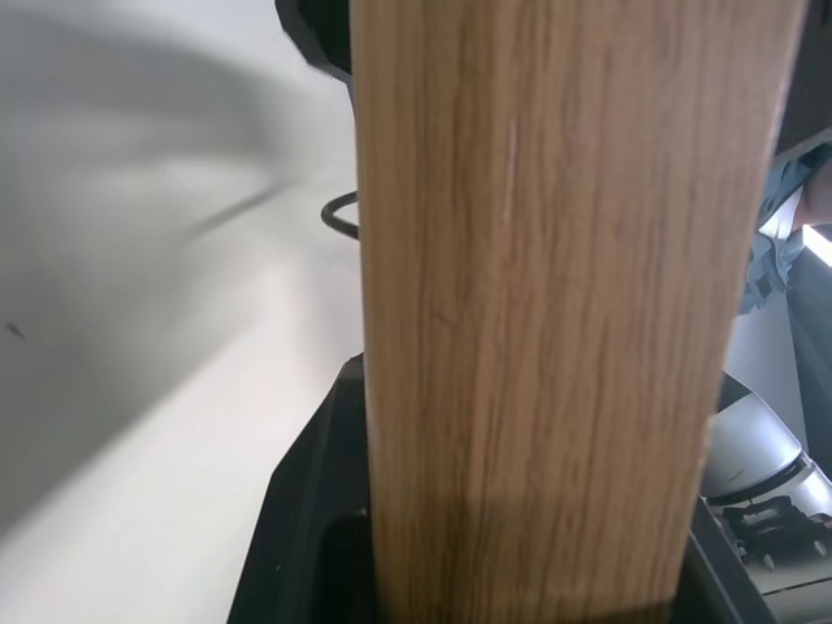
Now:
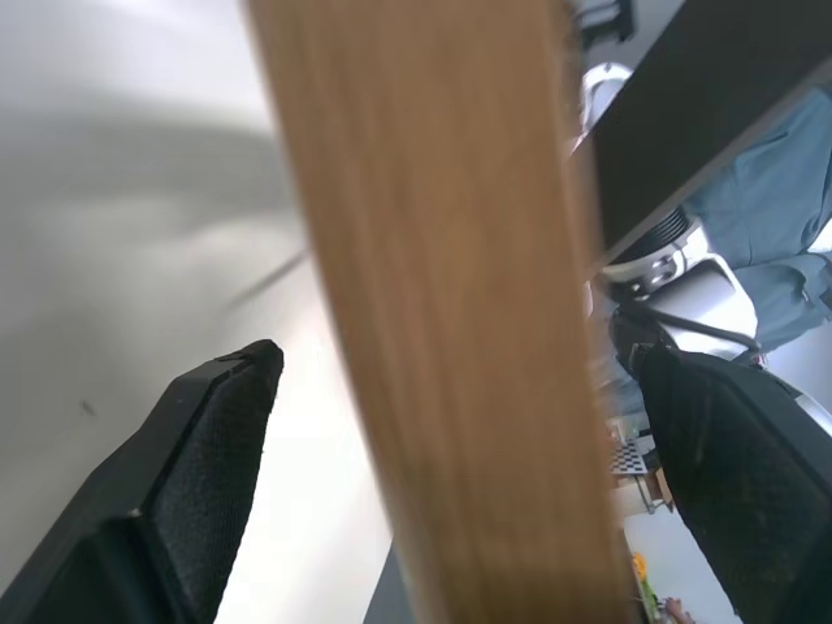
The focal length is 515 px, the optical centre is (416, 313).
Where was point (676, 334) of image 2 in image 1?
hidden
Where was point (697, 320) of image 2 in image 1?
hidden
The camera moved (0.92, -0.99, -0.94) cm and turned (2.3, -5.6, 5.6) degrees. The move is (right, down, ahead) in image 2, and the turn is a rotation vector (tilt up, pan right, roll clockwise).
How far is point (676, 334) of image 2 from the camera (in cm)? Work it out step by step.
Match in image 1: hidden, so can't triangulate
Estimated depth ~ 30.0 cm
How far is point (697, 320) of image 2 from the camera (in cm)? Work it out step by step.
Match in image 1: hidden, so can't triangulate
Estimated depth ~ 29.9 cm
